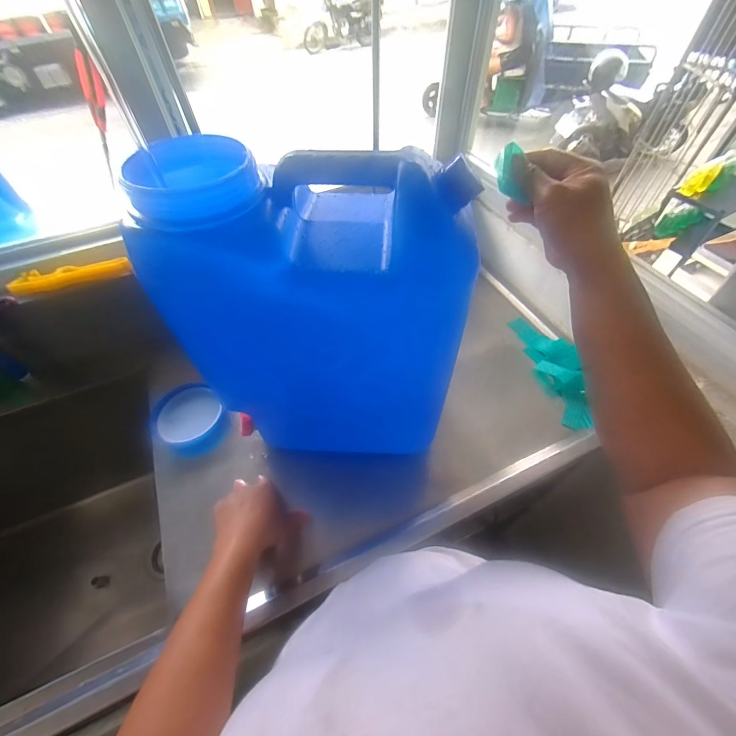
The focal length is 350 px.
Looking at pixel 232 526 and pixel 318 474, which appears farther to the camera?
pixel 318 474

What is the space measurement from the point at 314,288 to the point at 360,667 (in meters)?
0.277

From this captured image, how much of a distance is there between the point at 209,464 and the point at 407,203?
0.511 metres

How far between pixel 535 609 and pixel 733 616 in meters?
0.095

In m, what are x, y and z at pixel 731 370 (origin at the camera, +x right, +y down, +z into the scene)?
(0.501, 0.003, 0.487)

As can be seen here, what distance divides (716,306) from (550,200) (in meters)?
0.435

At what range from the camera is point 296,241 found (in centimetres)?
32.1

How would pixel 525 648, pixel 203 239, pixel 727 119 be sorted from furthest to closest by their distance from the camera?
pixel 727 119
pixel 203 239
pixel 525 648

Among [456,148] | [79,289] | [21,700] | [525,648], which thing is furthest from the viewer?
[456,148]

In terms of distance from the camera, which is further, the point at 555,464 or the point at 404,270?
the point at 555,464

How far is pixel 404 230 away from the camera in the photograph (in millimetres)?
292

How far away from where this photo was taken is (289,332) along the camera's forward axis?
13.97 inches

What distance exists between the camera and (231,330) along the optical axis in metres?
0.354

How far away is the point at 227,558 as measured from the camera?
1.254ft

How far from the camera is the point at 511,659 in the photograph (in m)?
0.185

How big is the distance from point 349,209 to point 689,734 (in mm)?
414

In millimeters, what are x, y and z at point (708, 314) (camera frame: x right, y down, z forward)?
(489, -77, 507)

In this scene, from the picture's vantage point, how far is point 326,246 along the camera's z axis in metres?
0.330

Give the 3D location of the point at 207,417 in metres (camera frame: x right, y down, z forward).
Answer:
(-0.292, 0.090, 0.645)

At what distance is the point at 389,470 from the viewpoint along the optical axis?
2.026ft

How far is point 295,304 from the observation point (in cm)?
33.2

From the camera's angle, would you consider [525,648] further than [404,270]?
No
